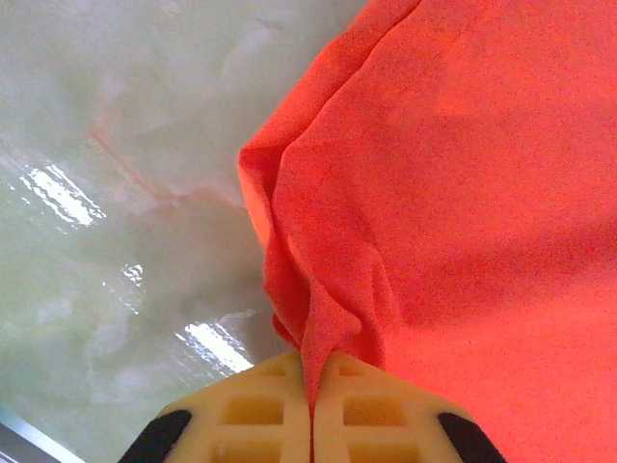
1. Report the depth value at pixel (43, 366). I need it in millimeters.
107 millimeters
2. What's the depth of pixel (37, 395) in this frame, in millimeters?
108 millimeters
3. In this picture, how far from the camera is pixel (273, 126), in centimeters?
10 centimeters
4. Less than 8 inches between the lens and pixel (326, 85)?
Yes
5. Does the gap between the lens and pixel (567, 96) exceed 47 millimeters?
Yes
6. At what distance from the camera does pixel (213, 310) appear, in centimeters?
11 centimeters
